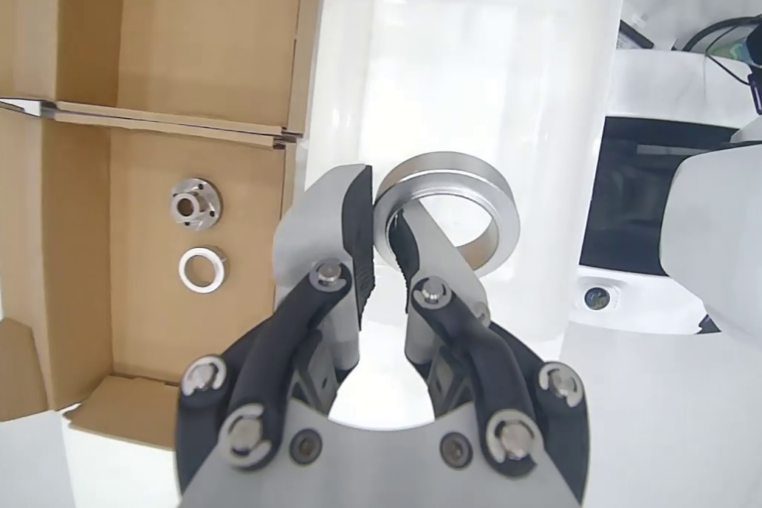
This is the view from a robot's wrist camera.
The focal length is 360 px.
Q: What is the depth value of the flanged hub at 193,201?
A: 13.7in
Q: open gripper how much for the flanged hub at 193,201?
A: 2.0in
